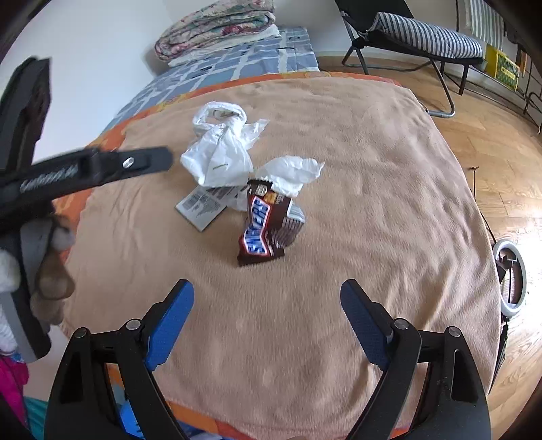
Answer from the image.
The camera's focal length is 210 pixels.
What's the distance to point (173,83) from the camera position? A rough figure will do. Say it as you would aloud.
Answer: twenty-seven inches
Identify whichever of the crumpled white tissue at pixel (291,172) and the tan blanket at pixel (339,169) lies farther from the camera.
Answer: the tan blanket
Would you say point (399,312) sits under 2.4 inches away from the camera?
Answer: no
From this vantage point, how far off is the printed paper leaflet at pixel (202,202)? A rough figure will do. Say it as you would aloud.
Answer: nine inches
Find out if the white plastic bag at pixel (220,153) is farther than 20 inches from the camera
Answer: no
